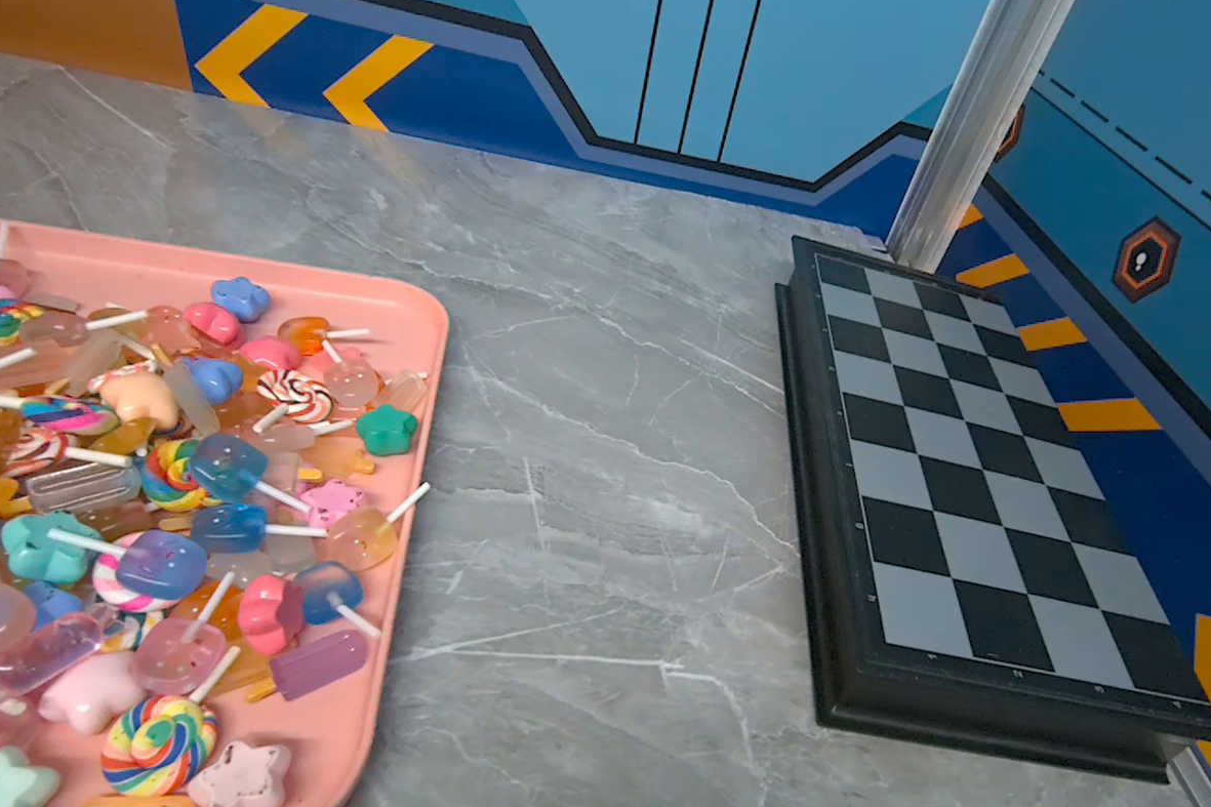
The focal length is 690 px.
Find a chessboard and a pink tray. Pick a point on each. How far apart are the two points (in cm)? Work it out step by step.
Chessboard: pixel (986, 622), depth ≈ 27.5 cm
Pink tray: pixel (91, 268), depth ≈ 32.7 cm
Difference in the image plane ≈ 42.9 cm
Depth difference = 32.7 - 27.5 = 5.2 cm
Total distance = sqrt(difference in the image plane^2 + depth difference^2) = sqrt(42.9^2 + 5.2^2) = 43.2 cm
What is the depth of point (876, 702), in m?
0.263
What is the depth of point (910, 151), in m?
0.606
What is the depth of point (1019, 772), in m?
0.276
